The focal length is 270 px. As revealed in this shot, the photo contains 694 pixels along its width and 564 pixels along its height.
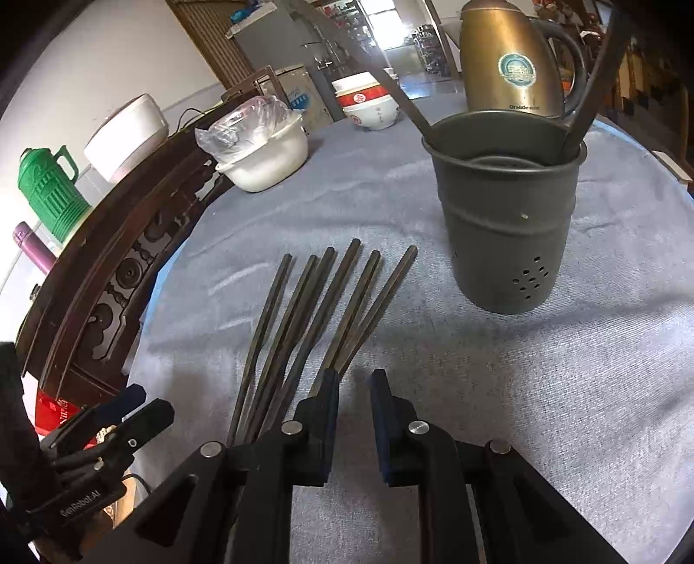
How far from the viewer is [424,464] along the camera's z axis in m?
0.068

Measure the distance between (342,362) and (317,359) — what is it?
2.0 centimetres

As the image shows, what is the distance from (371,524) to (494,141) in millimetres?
228

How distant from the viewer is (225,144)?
1.119ft

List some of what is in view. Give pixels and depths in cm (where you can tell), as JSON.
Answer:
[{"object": "chopsticks", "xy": [323, 313], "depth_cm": 19.9}, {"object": "grey metal holder", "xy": [503, 216], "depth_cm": 9.2}, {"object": "golden kettle", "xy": [511, 60]}]

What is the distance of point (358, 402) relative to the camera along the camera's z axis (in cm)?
15.3

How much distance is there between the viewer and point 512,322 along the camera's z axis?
0.141 metres

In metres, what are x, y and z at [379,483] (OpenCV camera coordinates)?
(0.015, 0.096, 0.121)

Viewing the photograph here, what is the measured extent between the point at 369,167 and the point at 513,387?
0.310 metres

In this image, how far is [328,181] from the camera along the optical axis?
338 millimetres

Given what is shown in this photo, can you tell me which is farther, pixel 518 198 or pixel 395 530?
pixel 395 530

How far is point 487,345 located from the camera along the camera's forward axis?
14.0 cm

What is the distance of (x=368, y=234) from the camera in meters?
0.236

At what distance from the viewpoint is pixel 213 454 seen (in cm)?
6.2

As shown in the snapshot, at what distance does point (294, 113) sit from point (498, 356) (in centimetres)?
47.3

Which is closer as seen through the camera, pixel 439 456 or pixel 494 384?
pixel 439 456

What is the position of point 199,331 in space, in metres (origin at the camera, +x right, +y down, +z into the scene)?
(-0.166, 0.028, 0.259)

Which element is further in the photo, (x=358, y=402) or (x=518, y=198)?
(x=358, y=402)
